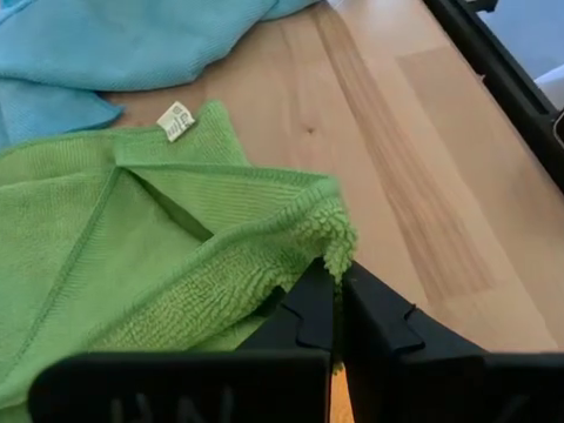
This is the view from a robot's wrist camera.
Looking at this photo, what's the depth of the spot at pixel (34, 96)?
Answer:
28 centimeters
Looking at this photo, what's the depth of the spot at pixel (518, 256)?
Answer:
19 centimeters
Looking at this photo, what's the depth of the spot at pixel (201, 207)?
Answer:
18 centimeters
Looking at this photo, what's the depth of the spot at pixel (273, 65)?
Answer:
29 centimeters
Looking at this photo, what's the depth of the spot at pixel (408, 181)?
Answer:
22 centimeters
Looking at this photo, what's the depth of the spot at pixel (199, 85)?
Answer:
29 centimeters
